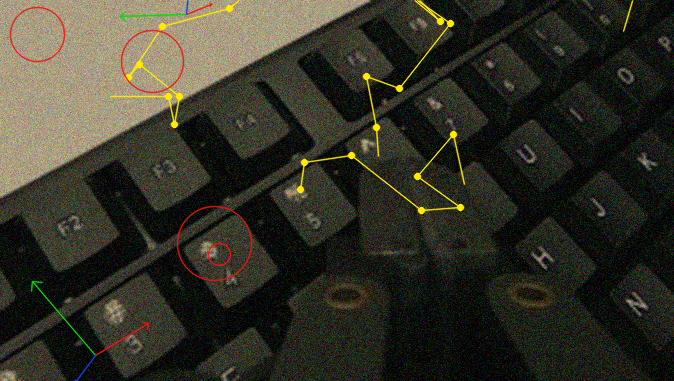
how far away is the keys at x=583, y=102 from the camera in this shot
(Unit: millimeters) 127 mm
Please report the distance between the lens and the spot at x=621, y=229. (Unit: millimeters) 115 mm
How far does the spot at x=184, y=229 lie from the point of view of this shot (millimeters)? 106 mm
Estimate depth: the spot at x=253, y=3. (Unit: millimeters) 155 mm
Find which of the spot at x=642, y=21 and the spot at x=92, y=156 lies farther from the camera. the spot at x=642, y=21
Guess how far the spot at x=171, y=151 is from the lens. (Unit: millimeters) 109 mm
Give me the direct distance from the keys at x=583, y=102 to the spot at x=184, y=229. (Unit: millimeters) 94 mm
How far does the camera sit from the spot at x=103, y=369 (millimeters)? 95 mm
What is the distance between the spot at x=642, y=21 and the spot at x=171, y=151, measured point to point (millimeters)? 125 mm
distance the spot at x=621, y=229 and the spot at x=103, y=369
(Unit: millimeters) 104 mm
